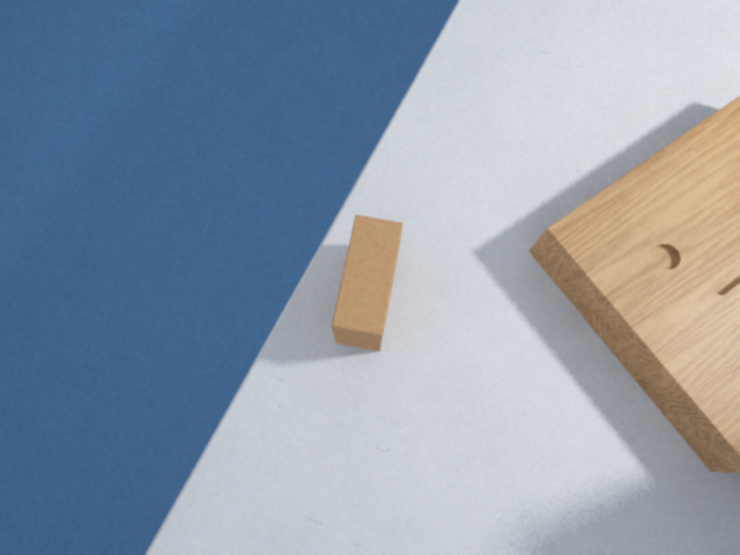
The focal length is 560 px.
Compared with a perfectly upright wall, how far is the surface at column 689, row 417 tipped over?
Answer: 0 degrees
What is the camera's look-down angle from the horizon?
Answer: 73 degrees
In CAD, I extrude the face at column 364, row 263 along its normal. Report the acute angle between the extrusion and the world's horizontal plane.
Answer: 90 degrees
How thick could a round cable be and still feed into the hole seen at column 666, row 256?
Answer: 1.7cm
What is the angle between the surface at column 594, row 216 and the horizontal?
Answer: 0 degrees
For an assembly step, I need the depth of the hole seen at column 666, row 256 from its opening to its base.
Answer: 0.5cm
